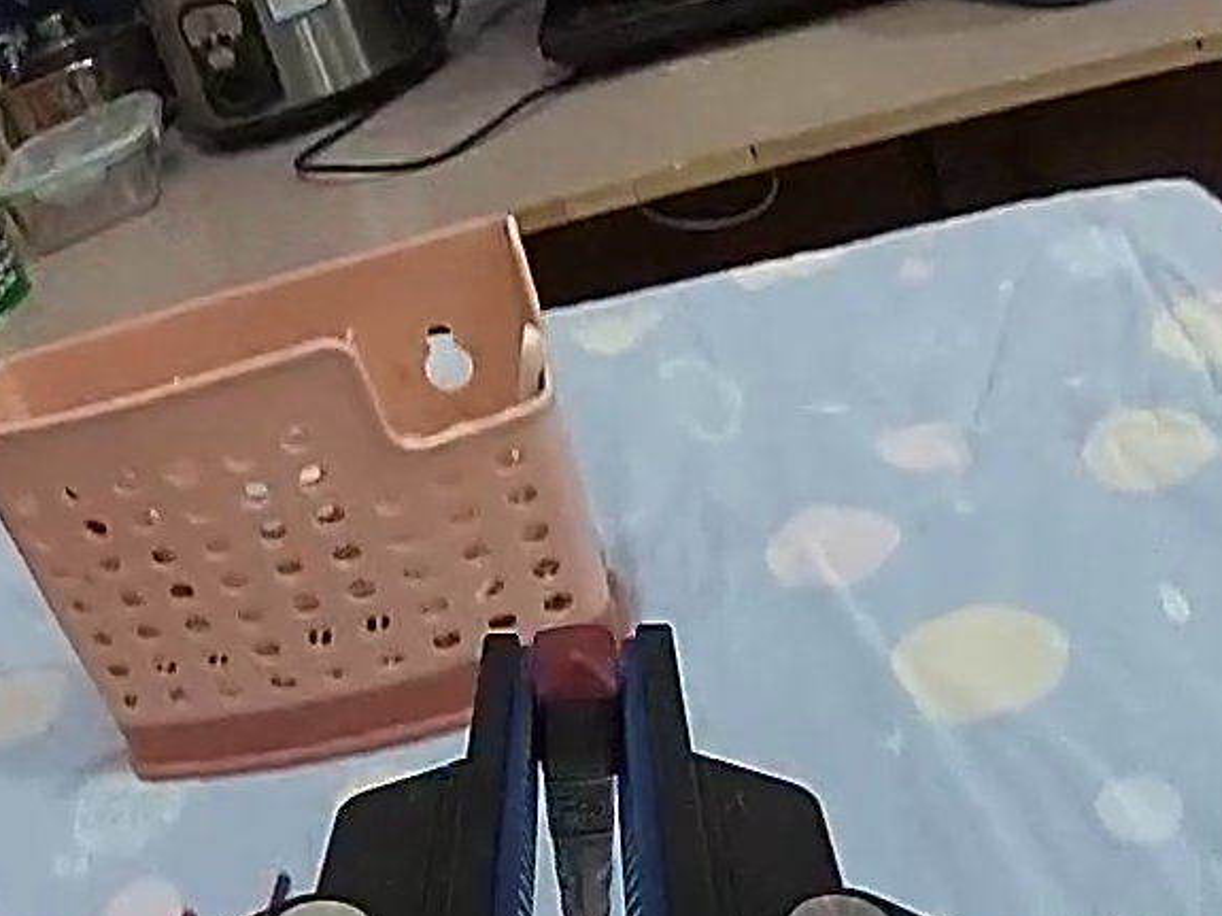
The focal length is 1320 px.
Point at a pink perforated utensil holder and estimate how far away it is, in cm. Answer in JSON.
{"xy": [273, 500], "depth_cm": 38.5}
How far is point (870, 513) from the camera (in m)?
0.460
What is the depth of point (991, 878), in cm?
31.0
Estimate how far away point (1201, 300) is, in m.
0.514
